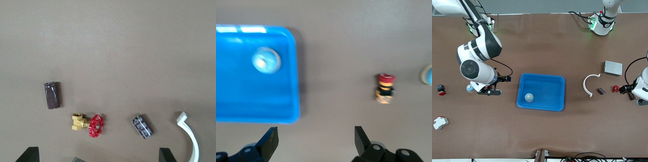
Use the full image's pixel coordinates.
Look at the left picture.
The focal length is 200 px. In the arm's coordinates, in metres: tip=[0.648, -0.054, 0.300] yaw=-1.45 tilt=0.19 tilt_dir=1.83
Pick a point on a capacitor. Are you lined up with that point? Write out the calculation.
Capacitor: at (52, 95)
Spot straight below the gripper: (132, 93)
Gap right in the picture ≈ -0.184 m
Gap up in the picture ≈ -0.003 m
Picture right, in the arm's axes = (cos(yaw), sin(yaw)) = (cos(-1.45), sin(-1.45)) = (0.121, -0.993)
Picture up, in the arm's axes = (-sin(yaw), cos(yaw)) = (0.993, 0.121)
Move = gap right · picture right + gap up · picture up = -0.184 · (0.121, -0.993) + (-0.003) · (0.993, 0.121) = (-0.025, 0.182) m
Target = tip + move = (0.648, -0.054) + (-0.025, 0.182) = (0.623, 0.128) m
Length of the move = √((-0.025)² + 0.182²) = 0.184 m
Lined up (within 0.02 m)? 0.184 ≥ 0.02, so no
